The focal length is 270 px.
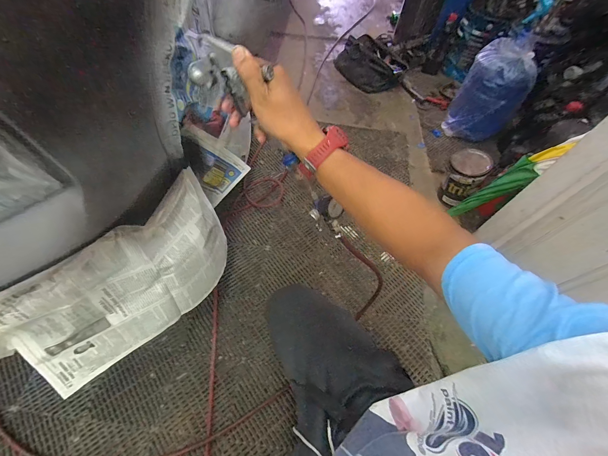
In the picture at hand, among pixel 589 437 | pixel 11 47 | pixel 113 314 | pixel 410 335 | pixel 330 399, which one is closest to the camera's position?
pixel 589 437

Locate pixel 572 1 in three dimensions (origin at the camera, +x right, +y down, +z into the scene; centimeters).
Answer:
(133.0, -112.1, 134.4)

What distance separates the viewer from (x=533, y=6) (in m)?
1.40

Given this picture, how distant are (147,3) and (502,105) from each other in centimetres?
147.0

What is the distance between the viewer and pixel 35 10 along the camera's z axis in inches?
13.01

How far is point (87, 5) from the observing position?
14.69 inches

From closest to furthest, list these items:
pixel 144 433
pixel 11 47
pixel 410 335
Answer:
pixel 11 47 → pixel 144 433 → pixel 410 335

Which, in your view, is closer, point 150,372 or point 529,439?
point 529,439

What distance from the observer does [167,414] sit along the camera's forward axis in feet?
2.56

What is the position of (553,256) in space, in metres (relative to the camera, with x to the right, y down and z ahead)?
(0.751, 0.085, 0.818)

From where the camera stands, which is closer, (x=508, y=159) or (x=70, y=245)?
(x=70, y=245)

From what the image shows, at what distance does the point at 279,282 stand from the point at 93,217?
2.114ft

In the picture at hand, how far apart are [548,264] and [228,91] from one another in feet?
3.36

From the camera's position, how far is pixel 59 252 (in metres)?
0.46

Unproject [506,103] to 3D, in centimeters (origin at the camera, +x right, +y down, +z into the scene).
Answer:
(94.3, -57.9, 126.3)

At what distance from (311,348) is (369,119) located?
1423 millimetres

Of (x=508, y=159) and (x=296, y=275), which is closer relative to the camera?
(x=296, y=275)

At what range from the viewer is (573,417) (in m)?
0.18

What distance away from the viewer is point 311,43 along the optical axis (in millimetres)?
2114

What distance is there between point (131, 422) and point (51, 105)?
836 mm

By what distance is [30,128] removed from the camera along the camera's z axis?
35.1 centimetres

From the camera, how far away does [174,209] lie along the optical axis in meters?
0.63

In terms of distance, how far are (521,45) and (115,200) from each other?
1615mm
